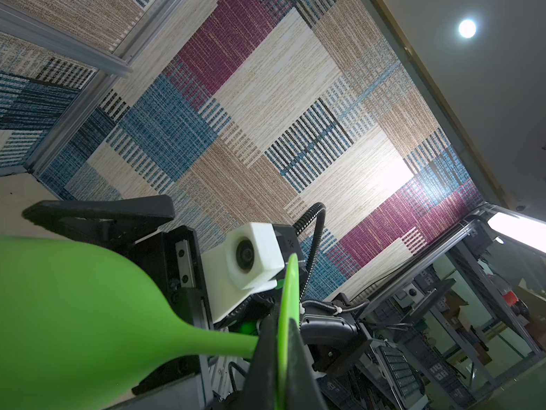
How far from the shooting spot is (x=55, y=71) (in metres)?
0.531

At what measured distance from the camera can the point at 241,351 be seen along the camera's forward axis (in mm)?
108

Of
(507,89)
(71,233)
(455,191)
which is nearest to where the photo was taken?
(71,233)

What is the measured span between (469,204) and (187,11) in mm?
989

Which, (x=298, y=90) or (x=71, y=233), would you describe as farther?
(x=298, y=90)

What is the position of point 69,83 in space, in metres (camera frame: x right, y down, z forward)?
(-0.497, -0.280, 0.583)

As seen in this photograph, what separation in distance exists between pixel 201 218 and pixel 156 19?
509 millimetres

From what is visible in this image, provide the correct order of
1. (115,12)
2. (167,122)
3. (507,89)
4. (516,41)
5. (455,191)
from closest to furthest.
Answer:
(115,12) → (167,122) → (455,191) → (516,41) → (507,89)

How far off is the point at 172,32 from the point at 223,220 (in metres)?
0.500

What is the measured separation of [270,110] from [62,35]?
436mm

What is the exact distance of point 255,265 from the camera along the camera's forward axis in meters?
0.150

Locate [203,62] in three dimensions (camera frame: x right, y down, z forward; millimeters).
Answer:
(-187, -360, 629)

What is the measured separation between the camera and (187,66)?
63.3 centimetres

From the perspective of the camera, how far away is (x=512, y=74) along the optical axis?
1576 millimetres

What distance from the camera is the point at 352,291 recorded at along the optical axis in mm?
824

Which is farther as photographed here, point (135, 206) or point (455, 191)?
point (455, 191)

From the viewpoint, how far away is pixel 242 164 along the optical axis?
701mm

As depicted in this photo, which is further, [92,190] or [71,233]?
[92,190]

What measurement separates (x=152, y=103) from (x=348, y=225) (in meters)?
0.671

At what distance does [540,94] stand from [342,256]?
194.0 cm

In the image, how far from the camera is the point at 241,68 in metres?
0.631

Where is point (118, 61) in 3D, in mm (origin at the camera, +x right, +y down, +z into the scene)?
(-369, -323, 564)

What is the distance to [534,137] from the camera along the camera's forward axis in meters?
1.725
